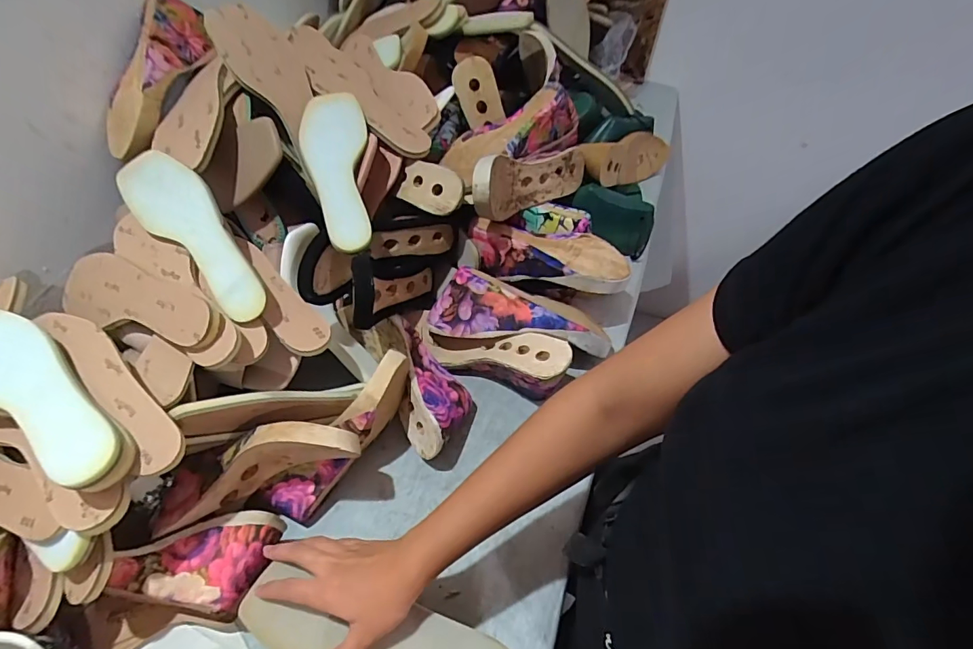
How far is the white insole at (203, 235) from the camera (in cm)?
51.1
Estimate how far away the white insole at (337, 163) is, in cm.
57.5
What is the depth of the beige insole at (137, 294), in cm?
49.7
